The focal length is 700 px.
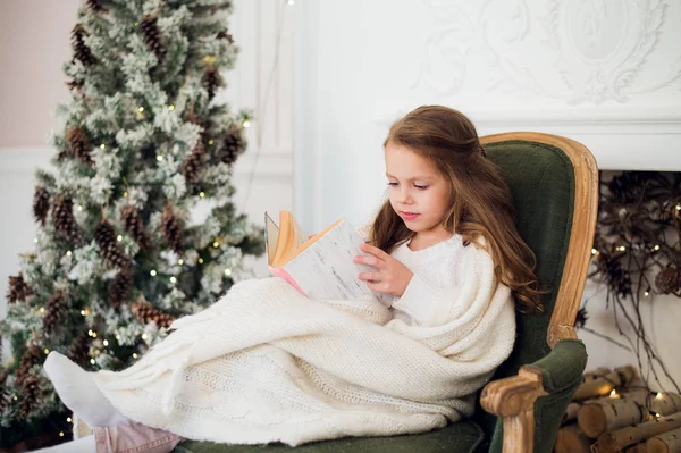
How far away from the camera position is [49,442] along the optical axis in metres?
2.41

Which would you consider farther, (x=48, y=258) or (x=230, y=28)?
(x=230, y=28)

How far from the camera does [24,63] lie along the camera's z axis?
3.05 metres

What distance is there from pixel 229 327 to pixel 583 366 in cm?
67

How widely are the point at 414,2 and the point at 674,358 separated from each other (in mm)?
1400

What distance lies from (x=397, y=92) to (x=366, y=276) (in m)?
1.10

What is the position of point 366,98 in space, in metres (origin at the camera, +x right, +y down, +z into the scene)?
(0.09, -0.47, 2.60)

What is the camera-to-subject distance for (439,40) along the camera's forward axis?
7.55ft

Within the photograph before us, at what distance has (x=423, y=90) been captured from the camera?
2369 mm

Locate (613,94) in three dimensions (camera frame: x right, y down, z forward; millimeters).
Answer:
(762, -367, 1966)

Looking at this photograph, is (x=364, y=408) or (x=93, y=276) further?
(x=93, y=276)

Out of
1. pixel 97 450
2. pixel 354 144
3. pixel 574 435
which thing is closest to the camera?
pixel 97 450

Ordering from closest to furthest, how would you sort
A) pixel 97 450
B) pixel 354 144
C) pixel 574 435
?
1. pixel 97 450
2. pixel 574 435
3. pixel 354 144

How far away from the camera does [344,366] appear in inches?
55.0

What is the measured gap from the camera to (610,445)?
199 cm

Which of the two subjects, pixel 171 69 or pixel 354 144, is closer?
pixel 171 69

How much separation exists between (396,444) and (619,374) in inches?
48.0

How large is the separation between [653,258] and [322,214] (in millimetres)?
1262

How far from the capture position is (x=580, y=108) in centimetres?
201

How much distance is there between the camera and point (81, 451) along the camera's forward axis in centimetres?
138

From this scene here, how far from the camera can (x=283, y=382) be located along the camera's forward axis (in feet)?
4.48

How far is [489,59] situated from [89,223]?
1.34 metres

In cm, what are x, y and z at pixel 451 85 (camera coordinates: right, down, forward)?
(36, -46, 229)
